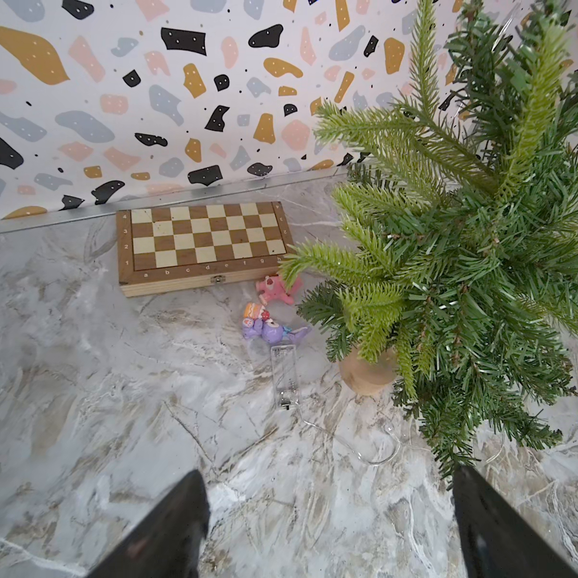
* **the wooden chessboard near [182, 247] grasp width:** 0.120 metres.
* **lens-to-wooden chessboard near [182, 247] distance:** 0.454 metres.
